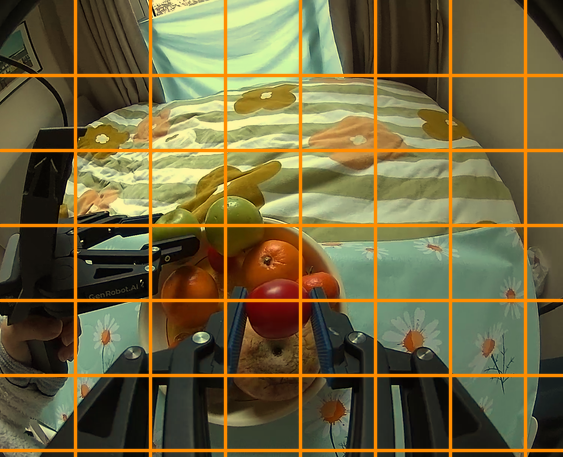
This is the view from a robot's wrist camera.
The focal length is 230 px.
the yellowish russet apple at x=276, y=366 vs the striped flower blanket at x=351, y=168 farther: The striped flower blanket
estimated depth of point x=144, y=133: 93 cm
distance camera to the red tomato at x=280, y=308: 10 cm
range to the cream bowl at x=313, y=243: 21 cm
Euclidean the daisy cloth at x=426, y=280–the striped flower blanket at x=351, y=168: 41 cm
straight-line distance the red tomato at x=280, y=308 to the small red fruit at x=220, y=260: 14 cm
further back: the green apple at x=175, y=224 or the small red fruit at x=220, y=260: The small red fruit
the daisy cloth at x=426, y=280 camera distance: 20 cm
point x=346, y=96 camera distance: 78 cm
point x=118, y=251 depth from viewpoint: 13 cm
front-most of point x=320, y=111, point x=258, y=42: Point x=320, y=111
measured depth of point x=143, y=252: 14 cm
